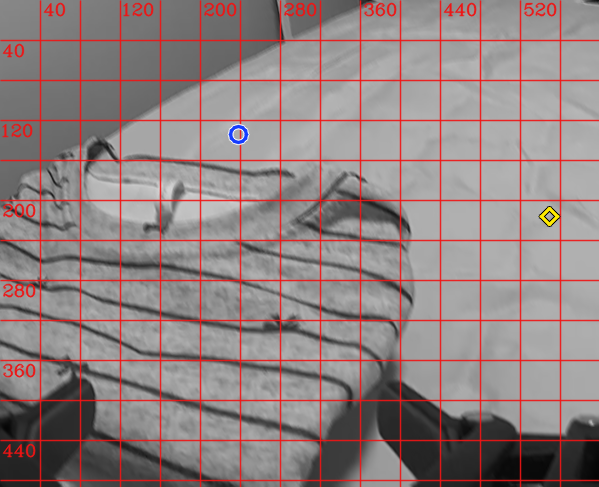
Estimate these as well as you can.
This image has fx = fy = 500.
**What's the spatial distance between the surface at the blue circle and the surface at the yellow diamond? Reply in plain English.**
A string stretched from the surface at the blue circle to the surface at the yellow diamond would measure 390 mm.

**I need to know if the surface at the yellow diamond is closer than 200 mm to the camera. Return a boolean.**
false

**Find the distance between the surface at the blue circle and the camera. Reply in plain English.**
The surface at the blue circle appears at a camera distance of 633 mm.

